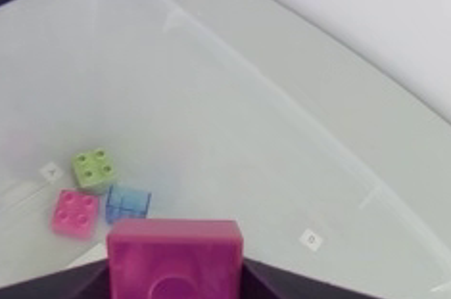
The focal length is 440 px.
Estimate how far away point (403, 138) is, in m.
0.45
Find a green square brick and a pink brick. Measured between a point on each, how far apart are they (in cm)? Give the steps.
Green square brick: pixel (93, 165), depth ≈ 35.0 cm
Pink brick: pixel (75, 204), depth ≈ 33.0 cm
Gap across the image ≈ 3.1 cm
Depth gap = 35.0 − 33.0 = 2.0 cm
Straight-line distance = √(gap across the image² + depth gap²) = √(3.1² + 2.0²) = 3.7 cm
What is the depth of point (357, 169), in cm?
19.3
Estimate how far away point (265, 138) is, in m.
0.23
